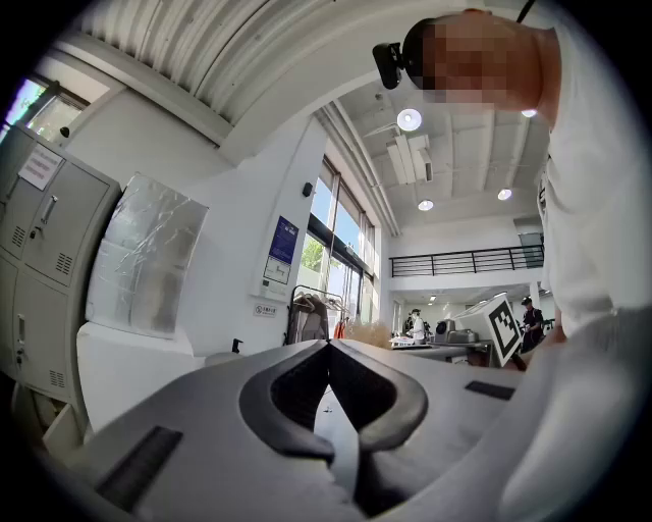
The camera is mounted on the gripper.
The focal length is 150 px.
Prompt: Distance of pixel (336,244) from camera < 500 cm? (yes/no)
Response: Yes

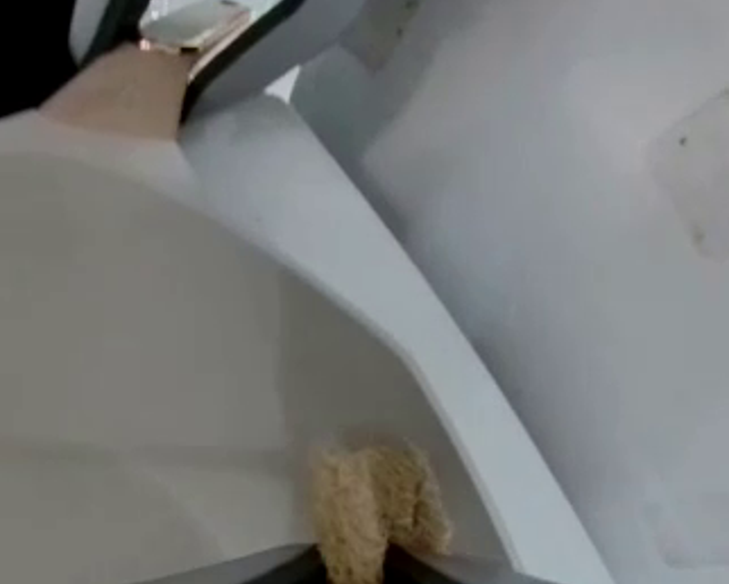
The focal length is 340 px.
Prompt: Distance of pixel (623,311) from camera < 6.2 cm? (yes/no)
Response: No

